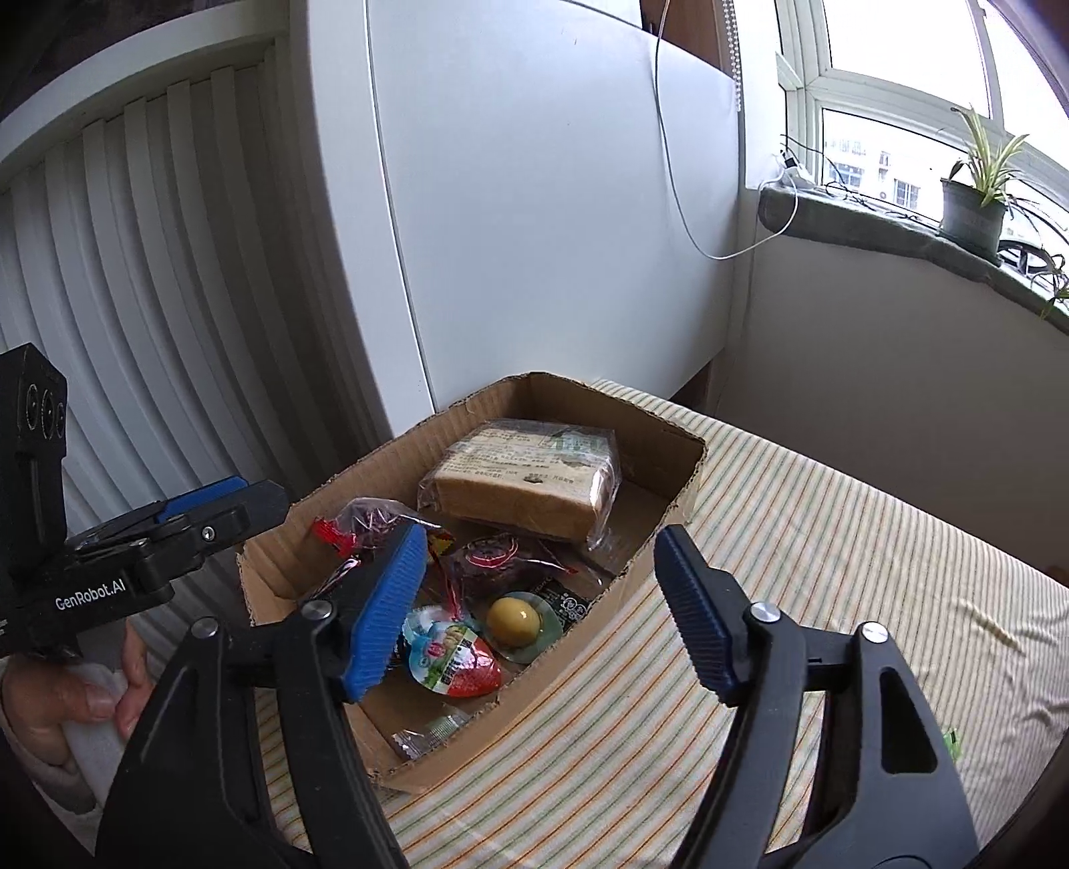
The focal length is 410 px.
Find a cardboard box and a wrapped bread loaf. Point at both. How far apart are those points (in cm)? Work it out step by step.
Cardboard box: pixel (682, 462), depth ≈ 24.8 cm
Wrapped bread loaf: pixel (522, 482), depth ≈ 23.1 cm
Offset in the image plane ≈ 10.0 cm
Depth offset = 24.8 − 23.1 = 1.7 cm
Total distance = √(offset in the image plane² + depth offset²) = √(10.0² + 1.7²) = 10.1 cm
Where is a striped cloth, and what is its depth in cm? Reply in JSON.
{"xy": [836, 569], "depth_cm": 20.5}
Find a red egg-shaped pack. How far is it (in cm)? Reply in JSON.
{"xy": [455, 659], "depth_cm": 17.2}
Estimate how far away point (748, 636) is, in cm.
6.6
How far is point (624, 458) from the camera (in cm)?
28.7
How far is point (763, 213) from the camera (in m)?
0.532
